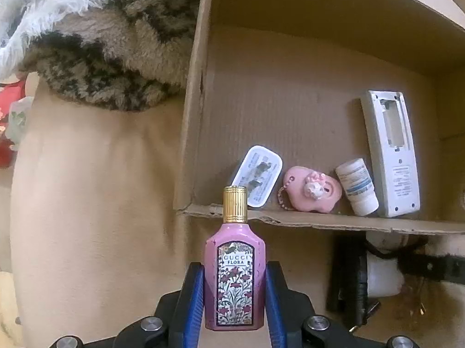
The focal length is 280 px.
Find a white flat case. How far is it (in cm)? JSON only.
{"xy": [258, 177], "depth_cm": 19.7}
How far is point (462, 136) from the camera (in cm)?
22.7
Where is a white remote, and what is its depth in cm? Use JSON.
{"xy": [391, 154], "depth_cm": 23.2}
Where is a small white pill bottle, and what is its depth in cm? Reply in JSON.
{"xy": [357, 186], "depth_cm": 22.3}
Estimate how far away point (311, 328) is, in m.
0.075
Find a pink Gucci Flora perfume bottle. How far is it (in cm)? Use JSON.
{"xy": [235, 283], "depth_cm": 10.3}
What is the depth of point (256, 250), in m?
0.105
